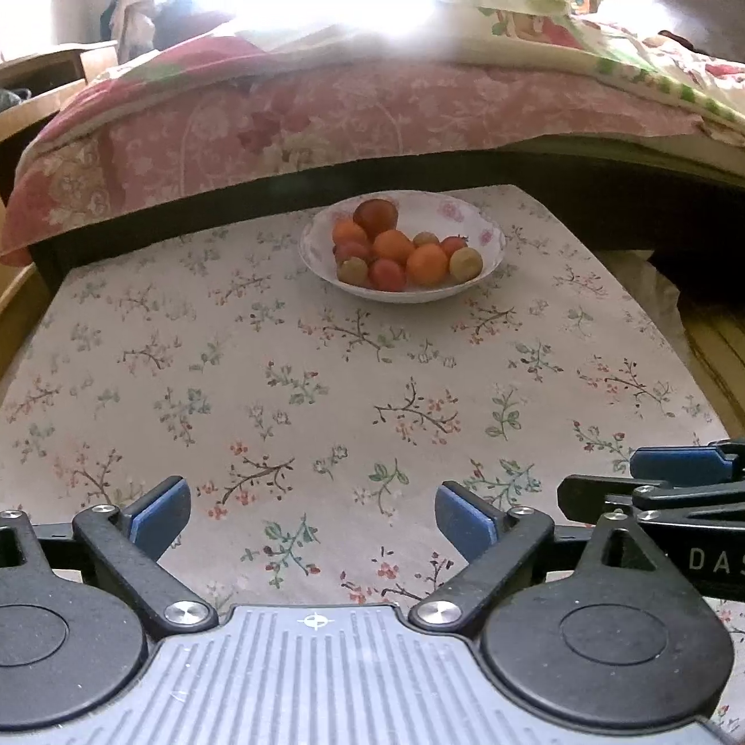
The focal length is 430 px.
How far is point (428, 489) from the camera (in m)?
0.236
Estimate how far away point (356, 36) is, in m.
0.347
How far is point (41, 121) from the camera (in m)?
0.815
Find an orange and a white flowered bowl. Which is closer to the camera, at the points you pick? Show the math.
Orange: pixel (426, 267), depth ≈ 32.5 cm
White flowered bowl: pixel (445, 215), depth ≈ 39.6 cm
Depths: 32.5 < 39.6
Closer: orange
